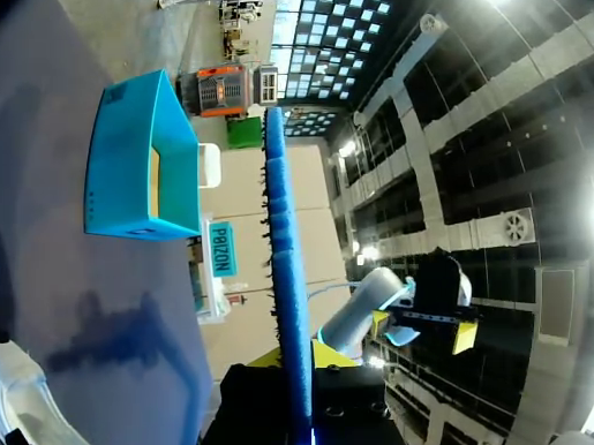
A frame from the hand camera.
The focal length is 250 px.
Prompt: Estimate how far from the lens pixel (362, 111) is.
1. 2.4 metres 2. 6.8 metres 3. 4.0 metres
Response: 2

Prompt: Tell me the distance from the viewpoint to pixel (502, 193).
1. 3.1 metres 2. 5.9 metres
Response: 1

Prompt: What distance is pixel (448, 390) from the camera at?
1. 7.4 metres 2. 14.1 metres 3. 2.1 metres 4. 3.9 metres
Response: 4

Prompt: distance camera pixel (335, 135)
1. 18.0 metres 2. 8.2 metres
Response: 2

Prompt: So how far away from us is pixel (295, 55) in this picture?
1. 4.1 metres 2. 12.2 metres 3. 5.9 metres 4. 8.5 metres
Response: 3

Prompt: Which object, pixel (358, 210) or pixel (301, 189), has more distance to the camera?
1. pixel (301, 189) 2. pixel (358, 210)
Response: 2

